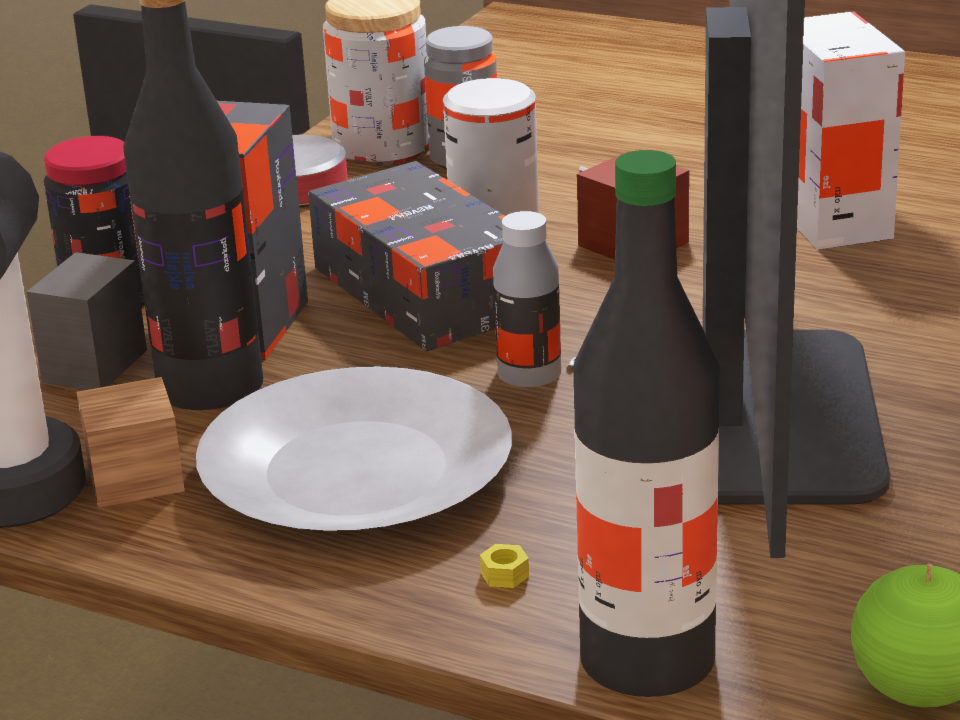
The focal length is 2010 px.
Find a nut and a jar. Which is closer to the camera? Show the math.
Nut: at (504, 565), depth ~ 119.5 cm
Jar: at (376, 79), depth ~ 172.6 cm
Comparison: 119.5 < 172.6
Closer: nut
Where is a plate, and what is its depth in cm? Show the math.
Location: (353, 448)
Opposite edges: (198, 448), (510, 448)
Span in pixels = 510 - 198 = 312 px
Physical span ~ 20.4 cm
Depth = focal length * physical span / span in pixels = 2010 * 20.4 / 312 = 131.4 cm
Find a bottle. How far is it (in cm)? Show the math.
Location: (527, 303)
Opposite edges: (523, 211), (529, 386)
Span in pixels = sqrt((529 - 523)**2 + (386 - 211)**2) = 175 px
Physical span ~ 12.4 cm
Depth = focal length * physical span / span in pixels = 2010 * 12.4 / 175 = 142.4 cm
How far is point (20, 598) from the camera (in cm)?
270.9
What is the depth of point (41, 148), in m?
4.117
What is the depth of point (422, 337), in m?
1.460
